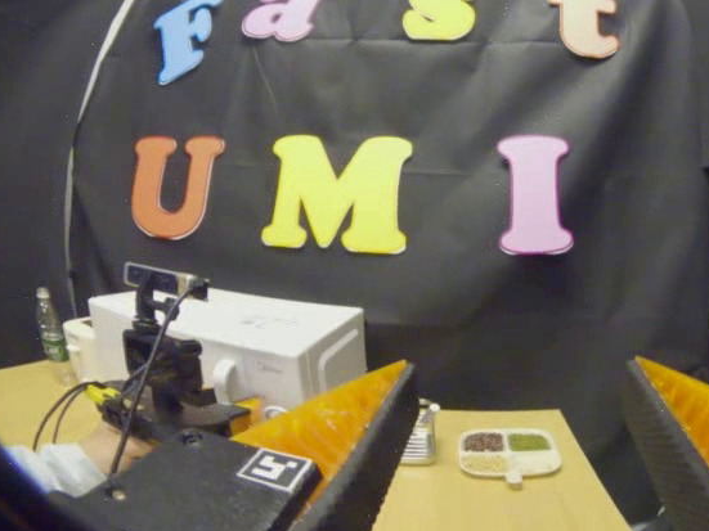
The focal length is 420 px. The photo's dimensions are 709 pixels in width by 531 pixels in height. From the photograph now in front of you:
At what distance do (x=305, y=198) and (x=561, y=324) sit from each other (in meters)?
0.668

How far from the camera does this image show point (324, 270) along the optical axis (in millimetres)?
965

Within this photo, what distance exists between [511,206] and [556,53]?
45.2 cm

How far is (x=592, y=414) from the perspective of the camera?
79.1 centimetres

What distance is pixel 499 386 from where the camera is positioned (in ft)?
2.807

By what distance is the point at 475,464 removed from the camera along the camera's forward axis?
56.5 cm

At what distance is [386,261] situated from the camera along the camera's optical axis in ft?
3.015

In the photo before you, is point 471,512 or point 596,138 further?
point 596,138

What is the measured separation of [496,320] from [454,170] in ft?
1.276

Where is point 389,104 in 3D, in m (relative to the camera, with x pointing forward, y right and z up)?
(0.905, 0.064, 0.424)

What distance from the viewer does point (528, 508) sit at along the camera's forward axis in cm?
43.4

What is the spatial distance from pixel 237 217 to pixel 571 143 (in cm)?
83.3

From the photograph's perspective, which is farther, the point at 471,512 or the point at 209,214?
the point at 209,214

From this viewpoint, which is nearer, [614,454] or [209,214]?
[614,454]

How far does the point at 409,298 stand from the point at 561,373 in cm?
39.1

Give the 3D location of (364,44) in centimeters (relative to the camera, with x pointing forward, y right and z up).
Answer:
(91.3, -1.5, 62.2)

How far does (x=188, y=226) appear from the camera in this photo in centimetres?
105.9

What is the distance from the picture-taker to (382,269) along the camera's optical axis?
922 mm

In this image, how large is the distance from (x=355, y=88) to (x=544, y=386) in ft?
2.996

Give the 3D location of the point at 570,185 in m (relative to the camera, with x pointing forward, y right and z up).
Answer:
(0.775, 0.457, 0.191)

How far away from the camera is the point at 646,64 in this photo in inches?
27.22
